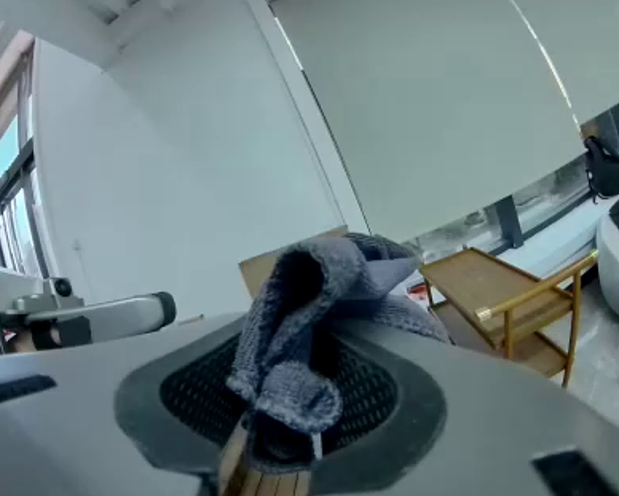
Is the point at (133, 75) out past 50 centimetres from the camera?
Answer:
yes
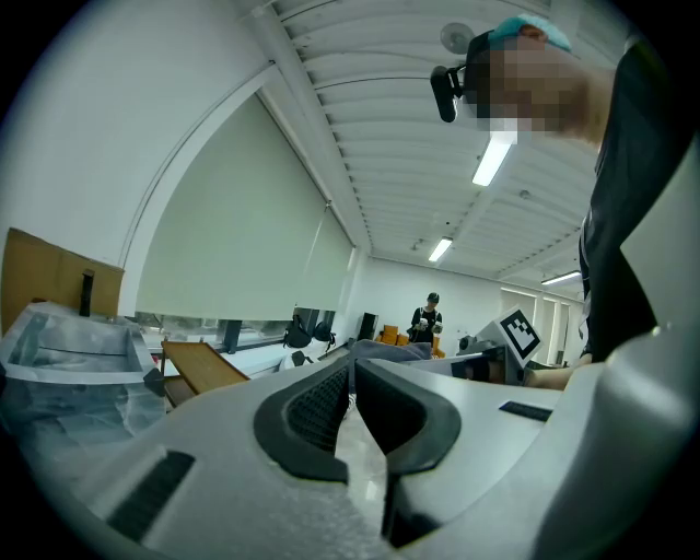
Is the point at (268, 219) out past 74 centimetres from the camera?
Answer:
yes
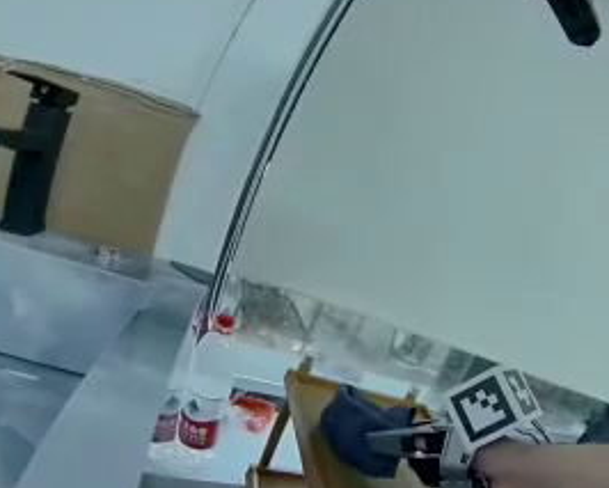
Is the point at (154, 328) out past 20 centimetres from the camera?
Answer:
yes
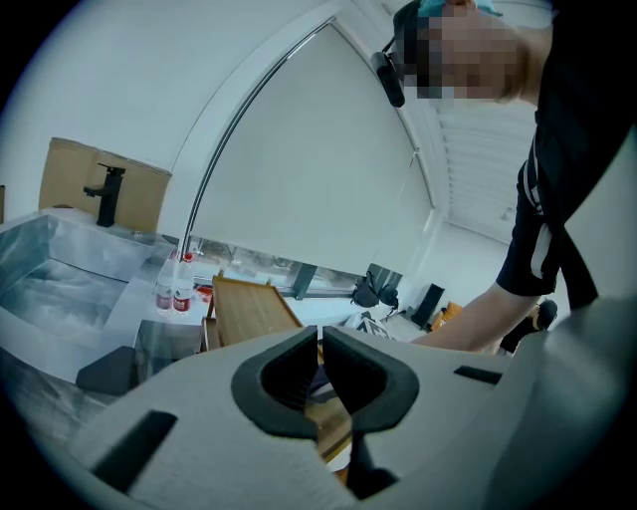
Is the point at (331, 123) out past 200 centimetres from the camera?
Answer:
no
